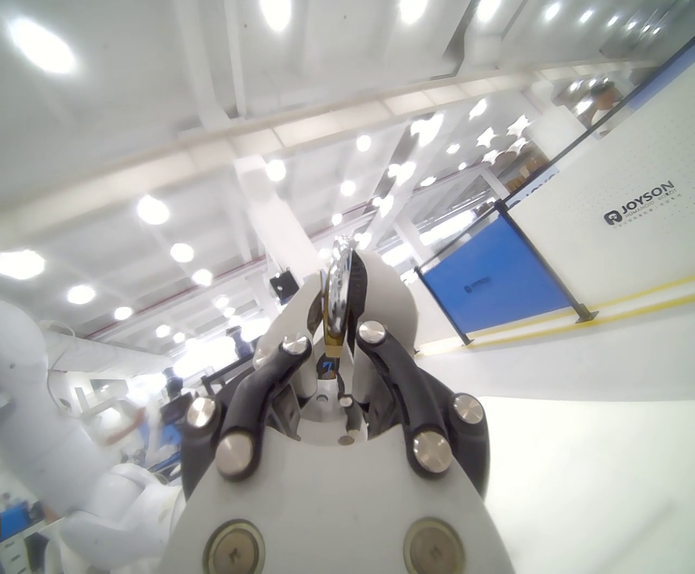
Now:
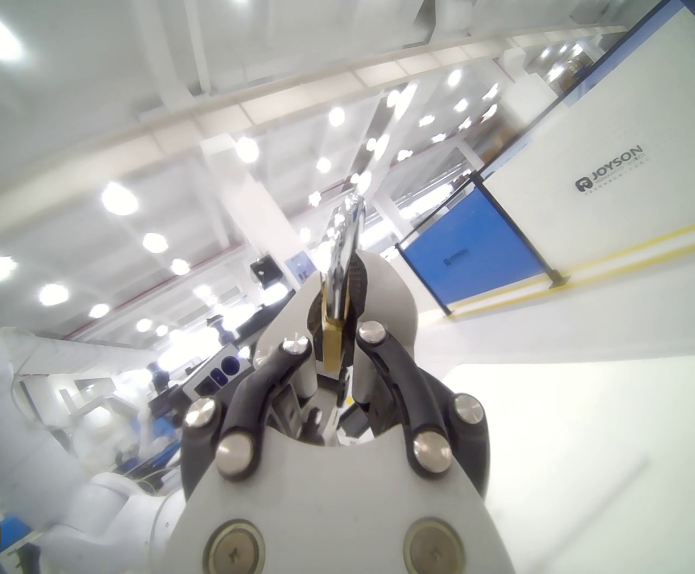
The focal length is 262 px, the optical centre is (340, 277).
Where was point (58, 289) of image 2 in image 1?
[85, 290]
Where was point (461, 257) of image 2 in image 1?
[482, 285]
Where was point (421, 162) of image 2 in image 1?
[444, 189]
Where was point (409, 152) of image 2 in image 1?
[433, 178]
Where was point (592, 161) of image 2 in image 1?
[621, 194]
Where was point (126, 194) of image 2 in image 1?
[160, 205]
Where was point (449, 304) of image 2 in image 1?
[469, 333]
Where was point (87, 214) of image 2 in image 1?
[122, 222]
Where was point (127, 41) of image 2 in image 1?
[174, 64]
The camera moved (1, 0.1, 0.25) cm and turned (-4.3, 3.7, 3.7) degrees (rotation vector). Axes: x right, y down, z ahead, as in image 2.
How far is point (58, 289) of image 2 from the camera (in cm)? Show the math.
Same point in image 1: (85, 290)
Lens distortion: too large to triangulate
Estimated depth ≈ 397.4 cm
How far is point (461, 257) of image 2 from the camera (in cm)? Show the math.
Same point in image 1: (482, 285)
Lens distortion: small
Without the rotation = (482, 285) rotated by (4.3, -3.7, -3.7) degrees = (461, 257)
Disparity in x = 461 - 461 = 0 px, too small to triangulate
Estimated depth ≈ 288.5 cm
